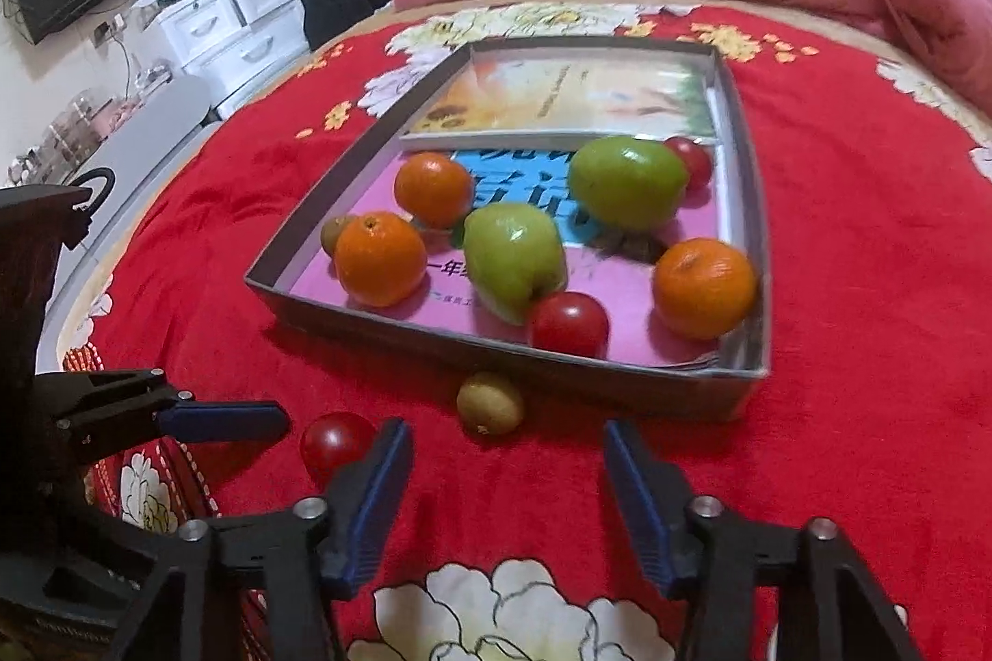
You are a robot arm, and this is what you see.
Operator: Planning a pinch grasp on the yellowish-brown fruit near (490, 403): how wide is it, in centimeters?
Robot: I'd put it at 2.3 cm.
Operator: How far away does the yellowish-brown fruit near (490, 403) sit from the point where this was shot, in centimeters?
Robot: 13.9 cm.
